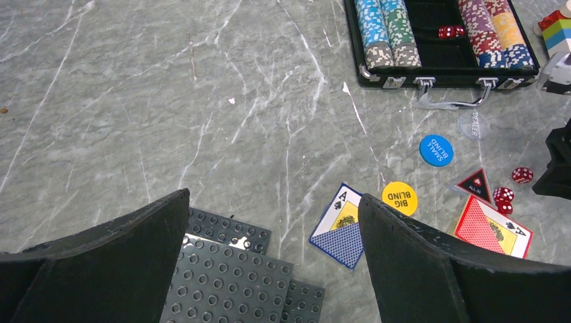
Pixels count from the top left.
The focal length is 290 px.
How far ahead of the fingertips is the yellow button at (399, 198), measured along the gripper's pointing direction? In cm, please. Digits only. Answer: 13.4
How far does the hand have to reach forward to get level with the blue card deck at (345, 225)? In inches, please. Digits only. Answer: 3.4
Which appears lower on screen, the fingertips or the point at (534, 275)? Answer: the point at (534, 275)
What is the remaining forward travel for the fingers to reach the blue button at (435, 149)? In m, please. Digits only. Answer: 0.207
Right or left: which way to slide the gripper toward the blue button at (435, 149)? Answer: right
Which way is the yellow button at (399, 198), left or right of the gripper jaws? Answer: right
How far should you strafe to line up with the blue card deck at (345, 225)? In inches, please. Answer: right by 3.1
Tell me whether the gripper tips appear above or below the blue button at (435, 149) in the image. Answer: below
